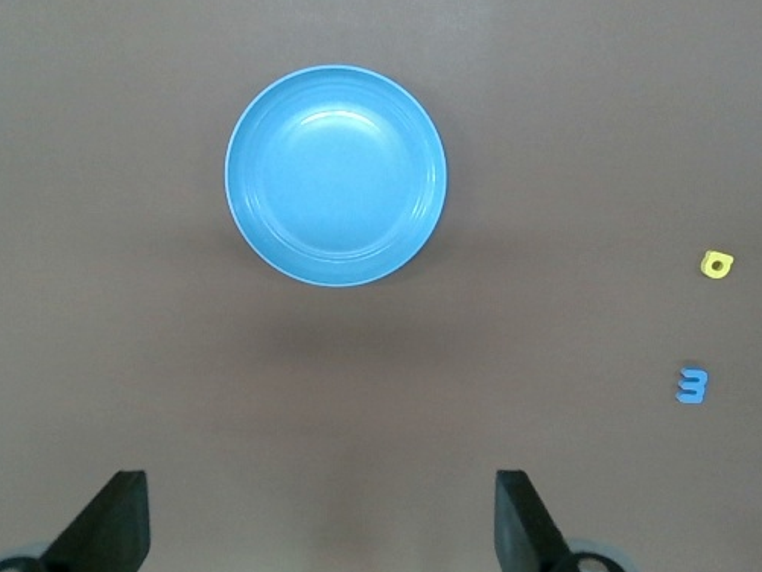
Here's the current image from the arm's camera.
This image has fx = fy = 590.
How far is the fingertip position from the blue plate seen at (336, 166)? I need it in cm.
40.6 cm
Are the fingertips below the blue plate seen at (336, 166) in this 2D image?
yes
